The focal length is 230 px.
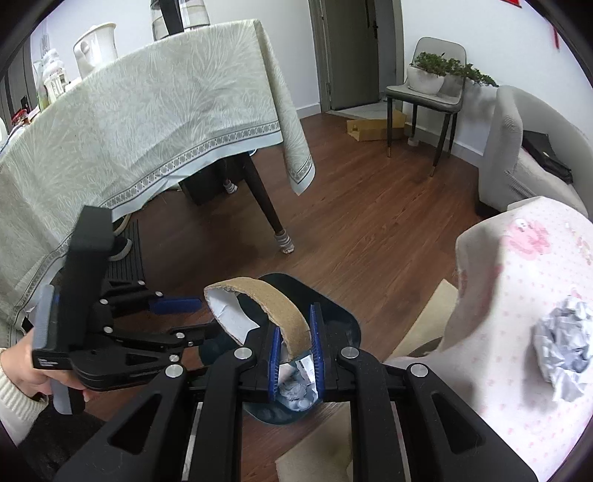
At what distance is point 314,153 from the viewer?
133.2cm

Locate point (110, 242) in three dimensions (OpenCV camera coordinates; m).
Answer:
(-0.099, -0.004, 0.092)

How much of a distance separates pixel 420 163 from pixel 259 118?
1161 millimetres

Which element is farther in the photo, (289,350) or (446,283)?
(446,283)

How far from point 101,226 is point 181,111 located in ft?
1.081

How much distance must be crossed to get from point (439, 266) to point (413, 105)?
1162mm

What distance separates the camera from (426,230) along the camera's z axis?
2.651 feet

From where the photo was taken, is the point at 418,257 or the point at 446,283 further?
the point at 418,257

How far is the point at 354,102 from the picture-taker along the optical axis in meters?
2.050

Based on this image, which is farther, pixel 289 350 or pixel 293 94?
pixel 293 94

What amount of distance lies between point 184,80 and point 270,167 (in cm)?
101.4

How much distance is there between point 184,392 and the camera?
58 millimetres

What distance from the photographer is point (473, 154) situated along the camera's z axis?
1082mm

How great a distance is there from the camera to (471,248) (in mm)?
175

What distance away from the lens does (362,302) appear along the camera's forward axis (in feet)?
2.157

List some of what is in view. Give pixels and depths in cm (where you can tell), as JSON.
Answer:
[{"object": "crumpled silver ball", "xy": [563, 341]}, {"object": "pink cloth", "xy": [519, 297]}, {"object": "bin", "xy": [334, 315], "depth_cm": 38.9}, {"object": "cardboard tube", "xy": [274, 308], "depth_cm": 10.7}]

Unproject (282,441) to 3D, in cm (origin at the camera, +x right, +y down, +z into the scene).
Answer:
(-3.2, 47.8, 41.7)

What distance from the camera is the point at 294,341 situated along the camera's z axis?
0.345 ft
